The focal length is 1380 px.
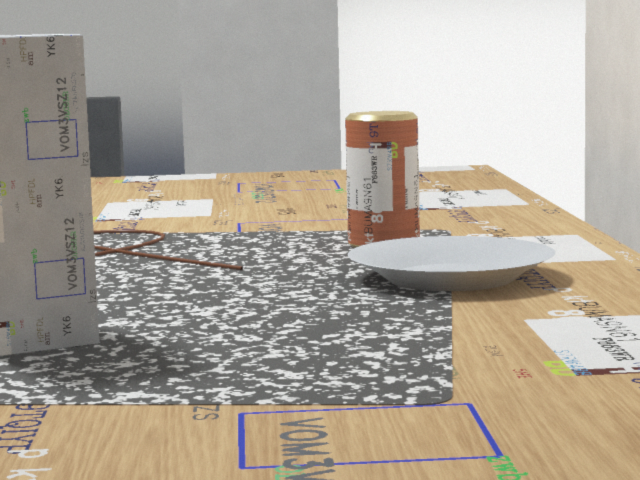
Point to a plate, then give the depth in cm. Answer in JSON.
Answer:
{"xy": [451, 259], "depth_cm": 115.0}

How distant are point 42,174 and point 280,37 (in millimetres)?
2569

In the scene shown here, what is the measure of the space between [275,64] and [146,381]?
8.703 ft

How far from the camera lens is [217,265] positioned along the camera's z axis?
117.8 centimetres

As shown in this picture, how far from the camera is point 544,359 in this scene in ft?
2.766

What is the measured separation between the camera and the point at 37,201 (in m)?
0.880

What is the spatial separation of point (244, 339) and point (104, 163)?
330.5 cm

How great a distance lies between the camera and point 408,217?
1.236 meters

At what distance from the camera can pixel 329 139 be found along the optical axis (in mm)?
3453

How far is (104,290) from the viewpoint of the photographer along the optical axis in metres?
1.092

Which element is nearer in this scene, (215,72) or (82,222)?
(82,222)

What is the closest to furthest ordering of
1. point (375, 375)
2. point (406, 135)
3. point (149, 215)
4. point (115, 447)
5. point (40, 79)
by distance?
point (115, 447)
point (375, 375)
point (40, 79)
point (406, 135)
point (149, 215)

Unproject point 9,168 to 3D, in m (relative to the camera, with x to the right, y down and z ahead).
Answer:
(-0.196, -0.045, 0.869)

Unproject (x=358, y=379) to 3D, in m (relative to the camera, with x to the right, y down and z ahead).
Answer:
(0.023, 0.082, 0.805)

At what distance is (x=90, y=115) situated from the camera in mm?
4125

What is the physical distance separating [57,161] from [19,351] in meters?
0.125

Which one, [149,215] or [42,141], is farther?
[149,215]

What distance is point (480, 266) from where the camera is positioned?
44.44 inches
